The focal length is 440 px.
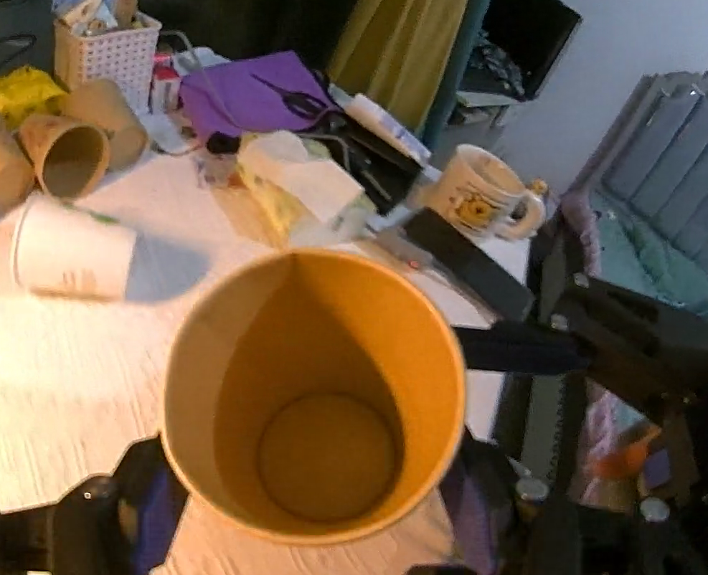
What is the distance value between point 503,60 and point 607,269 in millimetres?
867

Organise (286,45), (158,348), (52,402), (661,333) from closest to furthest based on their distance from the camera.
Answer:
(661,333) < (52,402) < (158,348) < (286,45)

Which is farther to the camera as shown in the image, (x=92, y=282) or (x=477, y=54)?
(x=477, y=54)

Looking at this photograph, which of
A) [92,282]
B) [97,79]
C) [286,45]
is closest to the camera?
[92,282]

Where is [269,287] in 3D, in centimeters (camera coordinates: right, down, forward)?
(-2.3, 0.0, 11.6)

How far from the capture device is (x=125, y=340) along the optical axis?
27.1 centimetres

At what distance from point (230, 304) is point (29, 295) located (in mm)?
249

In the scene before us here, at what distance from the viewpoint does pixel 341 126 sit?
1.747 feet

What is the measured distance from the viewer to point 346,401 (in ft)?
0.48

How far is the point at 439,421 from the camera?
3.94 inches

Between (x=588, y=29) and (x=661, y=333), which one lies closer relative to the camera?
(x=661, y=333)

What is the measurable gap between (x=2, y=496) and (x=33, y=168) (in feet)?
0.87

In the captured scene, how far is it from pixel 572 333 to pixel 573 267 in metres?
1.63

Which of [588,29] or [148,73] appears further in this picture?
[588,29]

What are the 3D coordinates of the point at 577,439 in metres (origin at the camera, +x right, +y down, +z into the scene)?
(0.527, 0.347, 0.890)

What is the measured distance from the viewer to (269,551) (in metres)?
0.22

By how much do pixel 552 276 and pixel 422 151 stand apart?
4.686ft

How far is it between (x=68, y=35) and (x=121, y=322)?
31.1 cm

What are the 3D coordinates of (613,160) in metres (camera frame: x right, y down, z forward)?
(1.277, -0.610, 1.814)

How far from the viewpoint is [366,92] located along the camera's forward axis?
104.4 centimetres

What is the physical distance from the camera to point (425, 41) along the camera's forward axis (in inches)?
38.66

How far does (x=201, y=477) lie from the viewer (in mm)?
86

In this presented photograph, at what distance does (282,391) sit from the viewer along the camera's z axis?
0.14m
